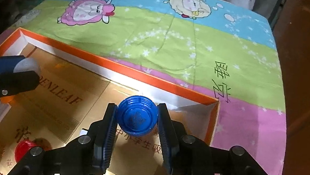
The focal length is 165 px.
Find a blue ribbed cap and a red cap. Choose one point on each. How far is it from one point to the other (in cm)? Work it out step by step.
Blue ribbed cap: pixel (137, 115), depth: about 11.2 cm
Red cap: pixel (23, 148), depth: about 11.3 cm
Difference in the image plane: about 11.8 cm
Depth difference = 11.3 - 11.2 = 0.1 cm
Straight-line distance = sqrt(difference in the image plane^2 + depth difference^2) = sqrt(11.8^2 + 0.1^2) = 11.8 cm
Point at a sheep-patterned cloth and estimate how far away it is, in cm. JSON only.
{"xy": [168, 37], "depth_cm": 23.3}
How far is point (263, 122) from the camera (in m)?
0.142
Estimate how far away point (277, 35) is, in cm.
64.2
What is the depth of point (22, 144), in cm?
11.5
